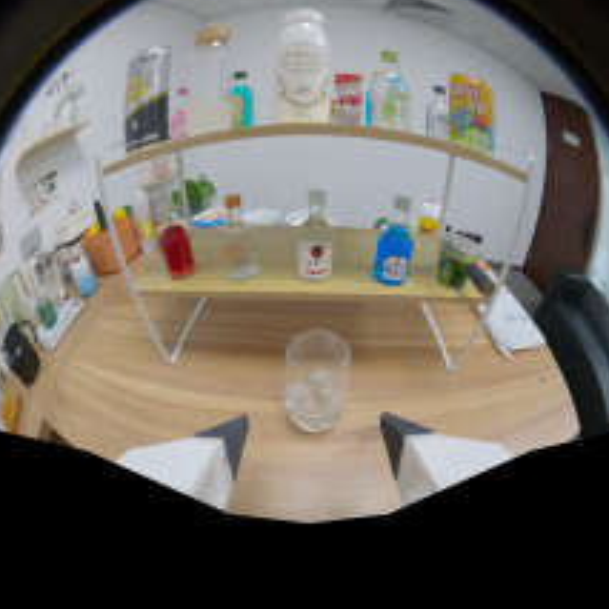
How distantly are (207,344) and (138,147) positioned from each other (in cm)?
33.8

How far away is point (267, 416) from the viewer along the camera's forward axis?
0.315m

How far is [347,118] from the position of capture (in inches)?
58.85

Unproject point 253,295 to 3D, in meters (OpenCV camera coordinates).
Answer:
(-0.057, -0.009, 0.272)

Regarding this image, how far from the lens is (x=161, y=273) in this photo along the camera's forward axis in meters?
0.308

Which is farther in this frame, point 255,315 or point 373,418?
point 255,315

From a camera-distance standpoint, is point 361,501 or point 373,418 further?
point 373,418

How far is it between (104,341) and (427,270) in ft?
2.038

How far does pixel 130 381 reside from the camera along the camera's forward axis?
33.9 centimetres

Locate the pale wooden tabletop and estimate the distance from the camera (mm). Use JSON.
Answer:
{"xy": [161, 393], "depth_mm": 331}

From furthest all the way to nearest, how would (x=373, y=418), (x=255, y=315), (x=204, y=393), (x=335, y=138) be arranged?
(x=335, y=138), (x=255, y=315), (x=204, y=393), (x=373, y=418)

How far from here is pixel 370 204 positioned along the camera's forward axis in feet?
6.391

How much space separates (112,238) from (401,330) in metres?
0.482

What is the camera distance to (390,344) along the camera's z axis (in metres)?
0.416

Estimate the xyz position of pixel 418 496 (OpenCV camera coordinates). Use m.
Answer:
(0.041, 0.071, 0.063)

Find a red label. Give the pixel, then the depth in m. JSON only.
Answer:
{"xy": [315, 244], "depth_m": 0.249}

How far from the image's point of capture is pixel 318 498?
22.3 centimetres

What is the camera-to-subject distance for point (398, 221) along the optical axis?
241 millimetres

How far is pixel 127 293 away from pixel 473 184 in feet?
8.349
